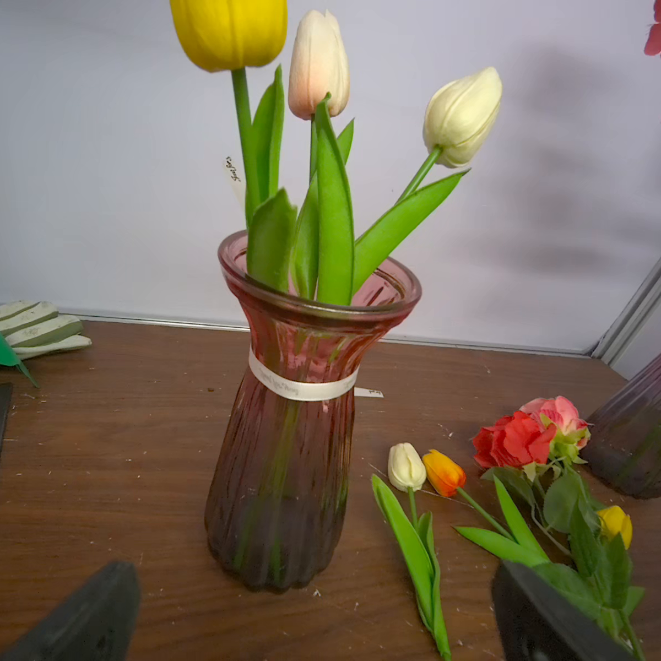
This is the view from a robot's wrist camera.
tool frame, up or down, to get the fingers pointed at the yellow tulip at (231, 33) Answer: up
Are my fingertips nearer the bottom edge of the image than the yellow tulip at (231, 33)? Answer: yes
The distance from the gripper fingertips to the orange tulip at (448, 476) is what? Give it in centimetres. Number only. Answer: 30.8
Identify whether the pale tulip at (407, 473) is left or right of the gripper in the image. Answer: right
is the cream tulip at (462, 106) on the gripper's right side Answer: yes
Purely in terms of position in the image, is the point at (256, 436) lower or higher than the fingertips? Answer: higher
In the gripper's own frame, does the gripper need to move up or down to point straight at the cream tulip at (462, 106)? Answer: up
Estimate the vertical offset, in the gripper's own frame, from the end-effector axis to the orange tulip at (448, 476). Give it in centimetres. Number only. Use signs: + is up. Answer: -17.5
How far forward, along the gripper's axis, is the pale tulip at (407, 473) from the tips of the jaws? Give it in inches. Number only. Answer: 8.2
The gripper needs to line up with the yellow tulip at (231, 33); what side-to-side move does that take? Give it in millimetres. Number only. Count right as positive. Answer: -23
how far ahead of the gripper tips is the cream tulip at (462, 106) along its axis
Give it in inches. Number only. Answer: 6.2
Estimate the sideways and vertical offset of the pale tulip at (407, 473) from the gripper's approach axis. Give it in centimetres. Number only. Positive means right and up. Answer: 9.3, -16.5
